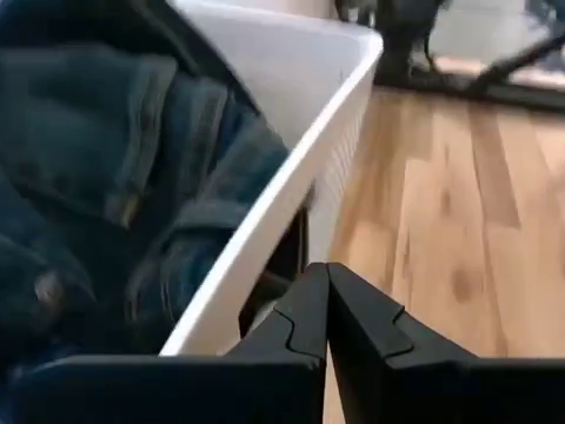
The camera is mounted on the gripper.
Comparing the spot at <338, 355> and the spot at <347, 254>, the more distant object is the spot at <347, 254>.
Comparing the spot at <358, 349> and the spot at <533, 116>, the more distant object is the spot at <533, 116>.
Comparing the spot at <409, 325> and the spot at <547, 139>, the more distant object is the spot at <547, 139>.
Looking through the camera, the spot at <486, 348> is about 0.310 metres away.
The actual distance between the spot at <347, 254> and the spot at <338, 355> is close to 0.299 metres.
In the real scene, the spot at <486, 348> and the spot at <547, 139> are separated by 0.397 metres, point to point.
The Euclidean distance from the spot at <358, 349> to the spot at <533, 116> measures 0.683 metres.
